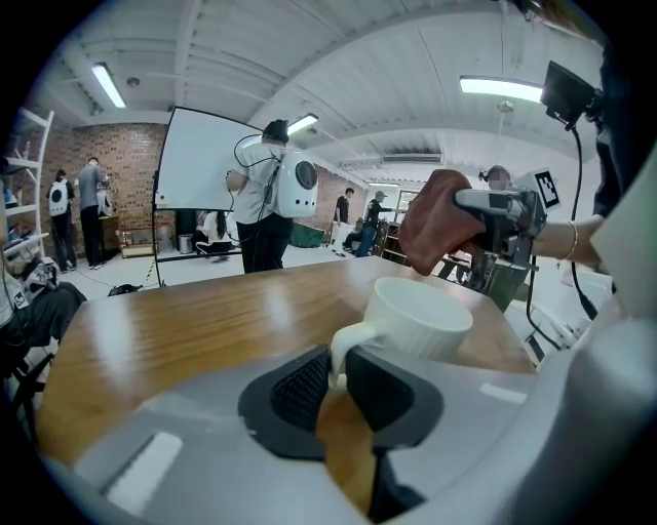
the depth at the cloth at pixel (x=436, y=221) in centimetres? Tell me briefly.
Roughly 19.6 centimeters.
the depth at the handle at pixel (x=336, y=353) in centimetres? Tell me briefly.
Roughly 9.7 centimeters.
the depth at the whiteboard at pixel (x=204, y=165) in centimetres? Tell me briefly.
Roughly 95.7 centimeters.
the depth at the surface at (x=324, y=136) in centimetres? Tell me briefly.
Roughly 283.0 centimeters.
